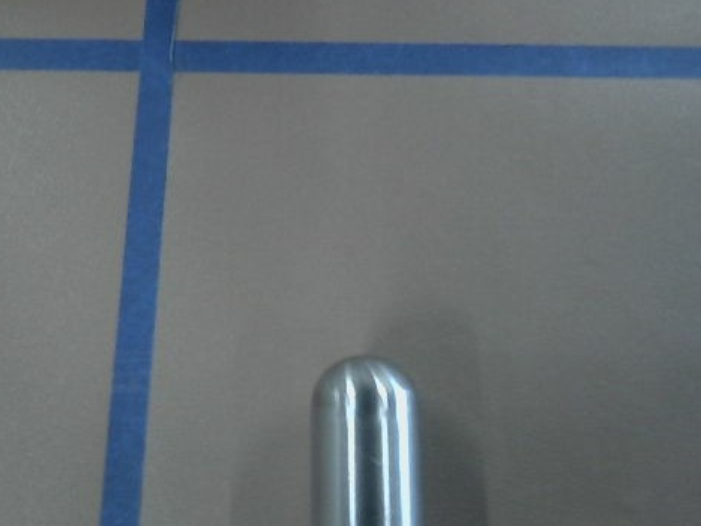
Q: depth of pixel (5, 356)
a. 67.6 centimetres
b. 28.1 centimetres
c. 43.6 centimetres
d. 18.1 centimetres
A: d. 18.1 centimetres
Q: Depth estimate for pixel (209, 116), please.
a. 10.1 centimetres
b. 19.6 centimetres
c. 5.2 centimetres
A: b. 19.6 centimetres
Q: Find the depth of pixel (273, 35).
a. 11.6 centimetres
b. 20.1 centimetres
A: b. 20.1 centimetres
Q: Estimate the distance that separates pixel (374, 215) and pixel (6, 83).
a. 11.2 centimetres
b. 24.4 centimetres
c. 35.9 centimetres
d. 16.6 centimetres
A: a. 11.2 centimetres
